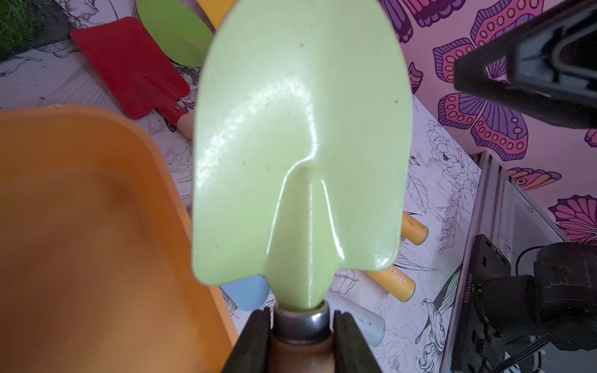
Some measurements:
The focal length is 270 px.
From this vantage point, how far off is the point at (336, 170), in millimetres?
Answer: 77 millimetres or so.
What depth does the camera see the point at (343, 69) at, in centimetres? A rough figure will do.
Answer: 7 centimetres.
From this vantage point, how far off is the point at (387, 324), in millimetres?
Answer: About 291 millimetres from the camera.
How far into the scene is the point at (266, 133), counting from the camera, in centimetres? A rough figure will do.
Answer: Approximately 7 centimetres.
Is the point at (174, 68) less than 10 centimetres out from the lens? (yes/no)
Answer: No.
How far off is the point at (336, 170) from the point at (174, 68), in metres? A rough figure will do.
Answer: approx 0.26 metres
